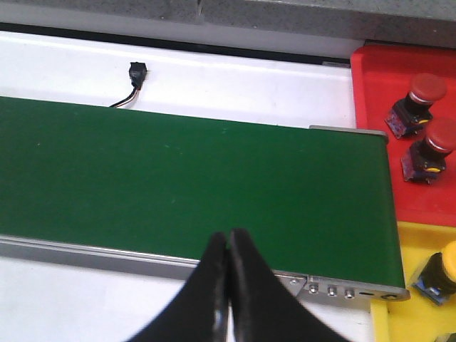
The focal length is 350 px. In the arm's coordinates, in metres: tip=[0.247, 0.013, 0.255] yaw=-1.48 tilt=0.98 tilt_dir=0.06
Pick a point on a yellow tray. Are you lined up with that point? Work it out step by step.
Yellow tray: at (411, 313)
Spot straight below the gripper: below the image
Gap right in the image ≈ 0.173 m
Gap up in the image ≈ 0.033 m
Image right, in the arm's axes = (cos(yaw), sin(yaw)) = (cos(-1.48), sin(-1.48)) = (0.091, -0.996)
Image up, in the arm's axes = (-sin(yaw), cos(yaw)) = (0.996, 0.091)
Move = gap right · image right + gap up · image up = 0.173 · (0.091, -0.996) + 0.033 · (0.996, 0.091) = (0.049, -0.169) m
Target = tip + move = (0.247, 0.013) + (0.049, -0.169) = (0.296, -0.156) m
Distance to move = √(0.049² + (-0.169)²) = 0.176 m
Lined up (within 0.02 m)? 0.176 ≥ 0.02, so no
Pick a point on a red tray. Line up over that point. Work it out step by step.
Red tray: at (370, 85)
Spot straight below the gripper: below the image
Gap right in the image ≈ 0.199 m
Gap up in the image ≈ 0.320 m
Image right, in the arm's axes = (cos(yaw), sin(yaw)) = (cos(-1.48), sin(-1.48)) = (0.091, -0.996)
Image up, in the arm's axes = (-sin(yaw), cos(yaw)) = (0.996, 0.091)
Move = gap right · image right + gap up · image up = 0.199 · (0.091, -0.996) + 0.320 · (0.996, 0.091) = (0.337, -0.169) m
Target = tip + move = (0.247, 0.013) + (0.337, -0.169) = (0.584, -0.156) m
Distance to move = √(0.337² + (-0.169)²) = 0.377 m
Lined up already (within 0.02 m)? 0.377 ≥ 0.02, so no
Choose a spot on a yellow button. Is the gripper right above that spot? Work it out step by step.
Yellow button: at (441, 268)
Spot straight below the gripper: below the image
Gap right in the image ≈ 0.183 m
Gap up in the image ≈ 0.058 m
Image right, in the arm's axes = (cos(yaw), sin(yaw)) = (cos(-1.48), sin(-1.48)) = (0.091, -0.996)
Image up, in the arm's axes = (-sin(yaw), cos(yaw)) = (0.996, 0.091)
Move = gap right · image right + gap up · image up = 0.183 · (0.091, -0.996) + 0.058 · (0.996, 0.091) = (0.074, -0.177) m
Target = tip + move = (0.247, 0.013) + (0.074, -0.177) = (0.321, -0.164) m
Distance to move = √(0.074² + (-0.177)²) = 0.192 m
Lined up (within 0.02 m)? 0.192 ≥ 0.02, so no
